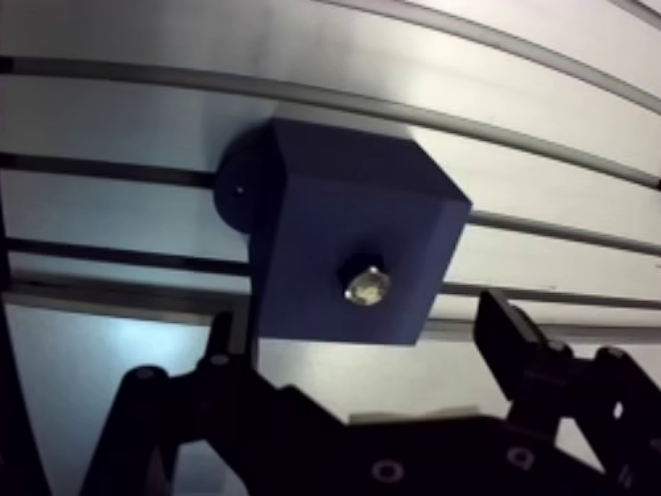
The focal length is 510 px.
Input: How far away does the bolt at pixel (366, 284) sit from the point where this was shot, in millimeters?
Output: 196 millimeters
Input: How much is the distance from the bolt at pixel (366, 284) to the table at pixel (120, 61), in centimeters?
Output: 14.5 centimeters
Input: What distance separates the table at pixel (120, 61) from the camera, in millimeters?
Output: 202 millimeters
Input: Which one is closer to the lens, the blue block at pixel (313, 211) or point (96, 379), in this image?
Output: the blue block at pixel (313, 211)
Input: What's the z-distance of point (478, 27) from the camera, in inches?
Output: 9.1 inches
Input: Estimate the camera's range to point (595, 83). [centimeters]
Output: 25.9 centimeters
